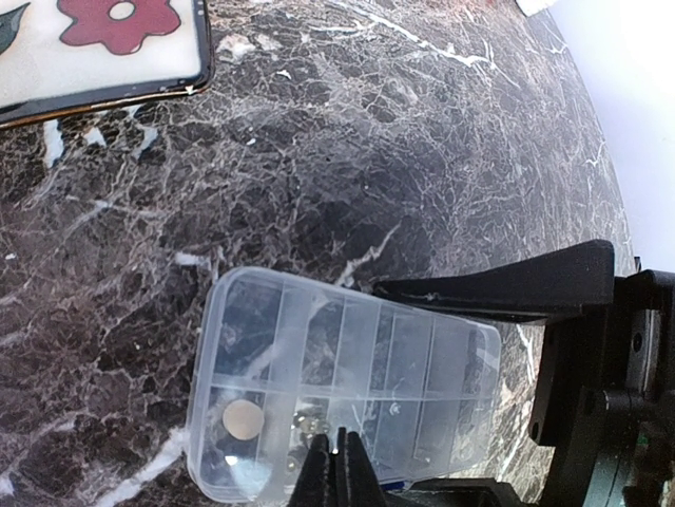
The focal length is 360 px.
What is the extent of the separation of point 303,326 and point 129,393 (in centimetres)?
6.0

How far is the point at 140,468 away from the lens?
0.276 feet

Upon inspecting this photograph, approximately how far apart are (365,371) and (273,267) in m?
0.053

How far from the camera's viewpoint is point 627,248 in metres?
0.440

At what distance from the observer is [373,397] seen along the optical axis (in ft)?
0.433

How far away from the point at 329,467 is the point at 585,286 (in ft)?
0.272

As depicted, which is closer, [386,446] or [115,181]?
[115,181]

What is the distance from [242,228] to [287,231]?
0.054ft

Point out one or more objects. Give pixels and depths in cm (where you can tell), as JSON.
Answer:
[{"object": "clear plastic pill organizer", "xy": [348, 370]}, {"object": "round tan pill", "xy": [244, 421], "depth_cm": 10.4}]

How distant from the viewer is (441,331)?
15.7cm

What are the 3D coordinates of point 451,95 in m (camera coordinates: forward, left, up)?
(0.193, -0.074, 0.095)

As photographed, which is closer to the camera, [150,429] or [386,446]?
[150,429]

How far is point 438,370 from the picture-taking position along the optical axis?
15.3 centimetres

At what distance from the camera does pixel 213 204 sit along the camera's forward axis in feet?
0.358

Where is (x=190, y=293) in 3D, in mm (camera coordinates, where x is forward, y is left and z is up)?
(102, 41, -11)

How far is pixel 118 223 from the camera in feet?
0.302

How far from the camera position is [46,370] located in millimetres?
75

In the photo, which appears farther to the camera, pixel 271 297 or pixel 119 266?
pixel 271 297
